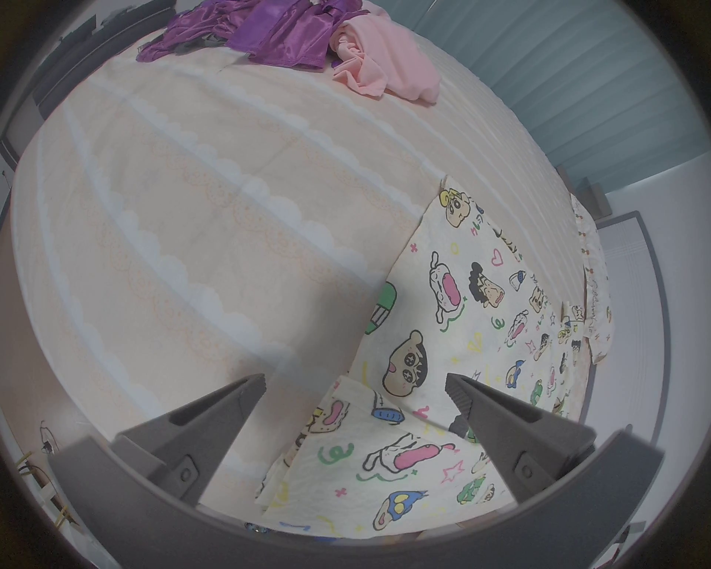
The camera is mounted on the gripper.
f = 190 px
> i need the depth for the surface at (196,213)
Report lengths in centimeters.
10.0 centimeters
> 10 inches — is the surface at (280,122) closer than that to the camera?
Yes
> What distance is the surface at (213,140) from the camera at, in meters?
0.109 meters
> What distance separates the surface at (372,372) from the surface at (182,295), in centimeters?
12.8 centimeters
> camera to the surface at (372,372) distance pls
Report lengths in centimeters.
11.9 centimeters
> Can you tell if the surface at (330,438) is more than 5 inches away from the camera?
No
